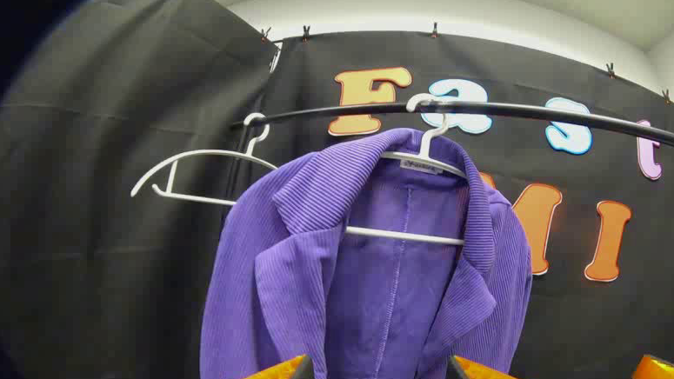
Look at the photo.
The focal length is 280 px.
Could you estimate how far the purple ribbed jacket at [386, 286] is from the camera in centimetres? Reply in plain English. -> Maybe 29.9 centimetres.
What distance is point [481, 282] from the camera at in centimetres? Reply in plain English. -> Its depth is about 23.5 centimetres.
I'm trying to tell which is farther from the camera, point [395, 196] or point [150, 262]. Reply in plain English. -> Looks like point [150, 262].
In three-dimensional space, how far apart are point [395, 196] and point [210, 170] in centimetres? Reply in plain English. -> About 71.1 centimetres, straight-line.
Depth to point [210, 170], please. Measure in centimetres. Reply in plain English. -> Around 83.3 centimetres.
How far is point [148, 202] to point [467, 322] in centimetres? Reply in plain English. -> 76.6 centimetres
